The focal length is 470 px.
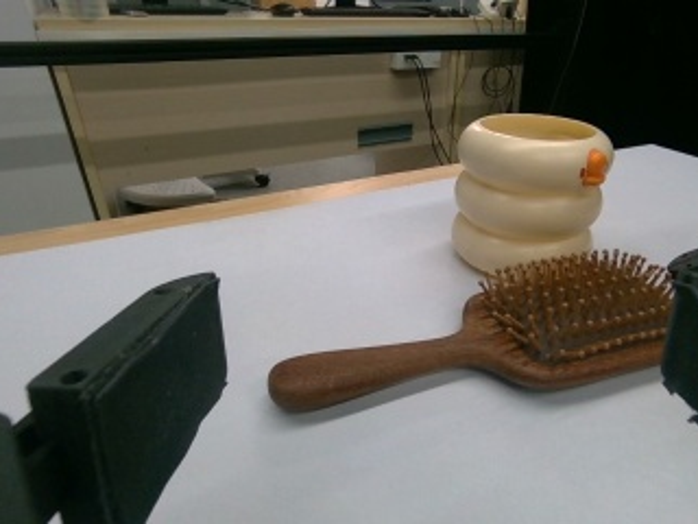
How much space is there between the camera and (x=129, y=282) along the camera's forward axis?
0.333 m

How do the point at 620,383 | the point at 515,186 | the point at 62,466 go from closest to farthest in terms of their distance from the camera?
the point at 62,466, the point at 620,383, the point at 515,186

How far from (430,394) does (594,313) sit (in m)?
0.102

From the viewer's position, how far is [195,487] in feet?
0.628

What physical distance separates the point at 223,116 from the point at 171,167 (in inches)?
8.17

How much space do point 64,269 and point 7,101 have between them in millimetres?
1039

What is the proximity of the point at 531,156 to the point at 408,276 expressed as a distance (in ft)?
0.375

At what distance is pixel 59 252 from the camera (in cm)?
37.6

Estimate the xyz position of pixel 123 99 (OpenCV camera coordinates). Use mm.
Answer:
(-577, -418, 1260)

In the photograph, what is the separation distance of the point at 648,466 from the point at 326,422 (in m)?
0.140

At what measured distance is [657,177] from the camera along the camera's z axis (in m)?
0.508

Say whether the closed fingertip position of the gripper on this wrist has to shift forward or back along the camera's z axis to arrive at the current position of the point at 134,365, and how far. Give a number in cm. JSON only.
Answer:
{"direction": "back", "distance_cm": 4.6}

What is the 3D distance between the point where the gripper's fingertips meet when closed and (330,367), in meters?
0.125

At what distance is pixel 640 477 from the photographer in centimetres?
18.4

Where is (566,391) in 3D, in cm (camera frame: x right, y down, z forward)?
(10.9, 6.5, 22.7)

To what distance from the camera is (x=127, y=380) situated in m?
0.064

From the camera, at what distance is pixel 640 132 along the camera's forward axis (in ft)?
3.972

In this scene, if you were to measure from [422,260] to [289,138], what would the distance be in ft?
4.017

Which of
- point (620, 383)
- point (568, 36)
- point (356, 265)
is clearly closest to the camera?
point (620, 383)

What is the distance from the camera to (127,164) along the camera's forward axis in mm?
1346

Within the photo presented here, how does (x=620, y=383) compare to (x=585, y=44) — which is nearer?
(x=620, y=383)

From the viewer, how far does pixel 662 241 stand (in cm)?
37.0

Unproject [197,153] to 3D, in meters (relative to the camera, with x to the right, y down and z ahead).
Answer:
(-0.434, -0.313, 1.405)

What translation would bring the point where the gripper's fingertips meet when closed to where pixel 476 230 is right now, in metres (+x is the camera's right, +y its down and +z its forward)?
(0.068, -0.028, 0.210)

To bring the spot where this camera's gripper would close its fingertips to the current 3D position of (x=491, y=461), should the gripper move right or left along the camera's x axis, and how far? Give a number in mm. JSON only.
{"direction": "right", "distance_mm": 40}

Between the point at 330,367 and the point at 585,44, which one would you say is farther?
the point at 585,44

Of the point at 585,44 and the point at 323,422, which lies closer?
the point at 323,422
